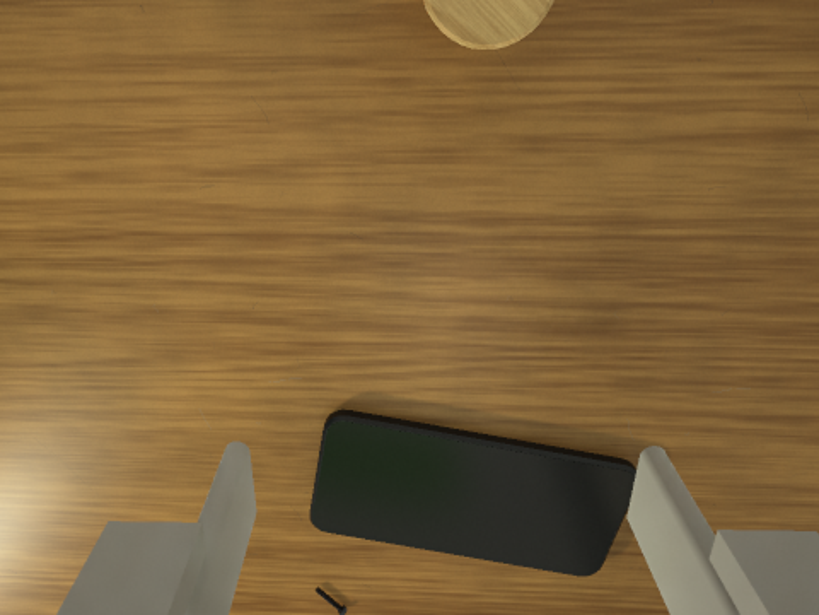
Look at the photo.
From the wrist camera view, how far is the bolt from the fingertips?
A: 25.5 cm
B: 16.8 cm
C: 38.5 cm
-> A
Looking at the image, is the phone situated on the gripper's left or right?
A: right
B: left
-> A
Closer to the TCP: the spot at (391, 287) or the spot at (780, 385)?
A: the spot at (780, 385)
B: the spot at (391, 287)
-> B
